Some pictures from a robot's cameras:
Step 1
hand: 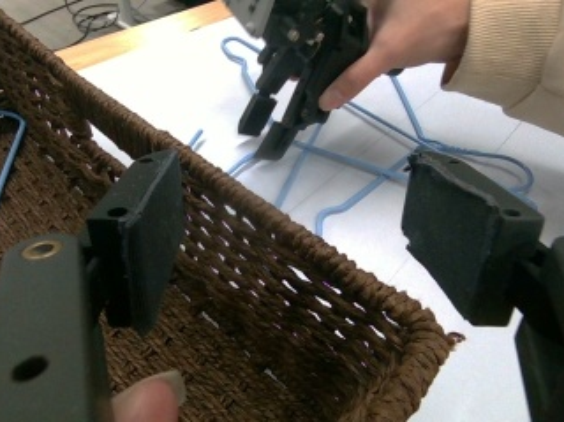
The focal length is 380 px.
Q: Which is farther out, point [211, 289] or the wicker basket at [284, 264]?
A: point [211, 289]
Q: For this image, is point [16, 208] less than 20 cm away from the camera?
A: no
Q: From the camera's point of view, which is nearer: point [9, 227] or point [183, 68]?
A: point [9, 227]
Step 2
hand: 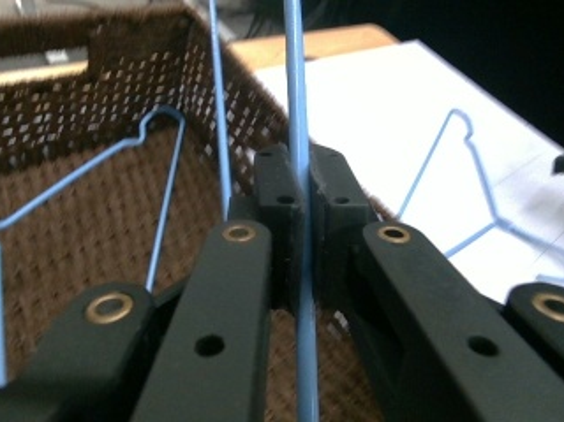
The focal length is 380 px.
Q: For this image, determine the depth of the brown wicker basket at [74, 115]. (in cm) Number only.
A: 32.9
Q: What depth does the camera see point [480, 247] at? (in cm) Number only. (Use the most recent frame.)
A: 42.1
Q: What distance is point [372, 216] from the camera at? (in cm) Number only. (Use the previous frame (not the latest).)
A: 31.2
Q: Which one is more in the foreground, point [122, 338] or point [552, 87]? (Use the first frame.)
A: point [122, 338]
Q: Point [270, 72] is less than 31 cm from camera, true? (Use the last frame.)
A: no
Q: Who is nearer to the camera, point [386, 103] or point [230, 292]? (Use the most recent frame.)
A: point [230, 292]
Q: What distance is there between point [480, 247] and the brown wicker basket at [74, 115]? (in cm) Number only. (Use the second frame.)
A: 42.6
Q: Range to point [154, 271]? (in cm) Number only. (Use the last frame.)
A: 28.7
